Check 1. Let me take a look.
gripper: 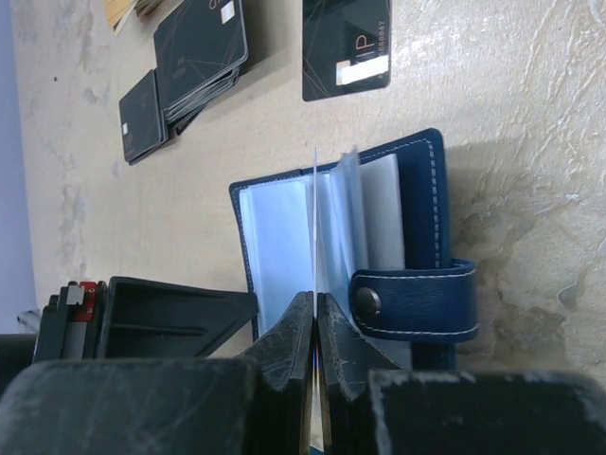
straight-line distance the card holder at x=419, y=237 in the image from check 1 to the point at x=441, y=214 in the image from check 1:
1.1 centimeters
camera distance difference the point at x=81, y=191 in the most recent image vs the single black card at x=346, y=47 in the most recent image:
27.5 centimeters
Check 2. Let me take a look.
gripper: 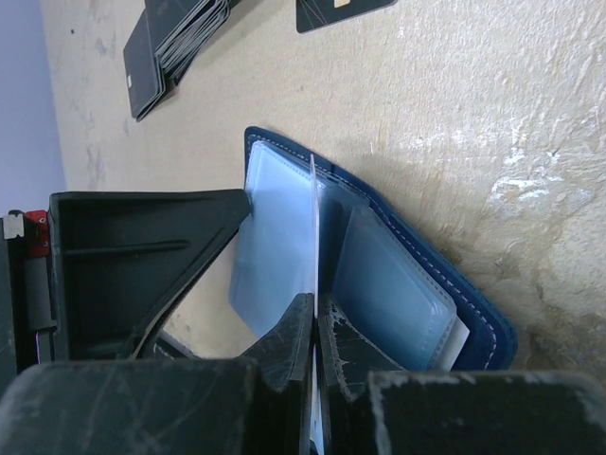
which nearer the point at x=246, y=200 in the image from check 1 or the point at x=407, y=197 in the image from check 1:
The point at x=407, y=197 in the image from check 1
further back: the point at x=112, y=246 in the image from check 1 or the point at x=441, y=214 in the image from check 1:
The point at x=112, y=246 in the image from check 1
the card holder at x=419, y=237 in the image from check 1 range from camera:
13.4 centimeters
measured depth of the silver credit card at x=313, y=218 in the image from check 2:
16.1 centimeters
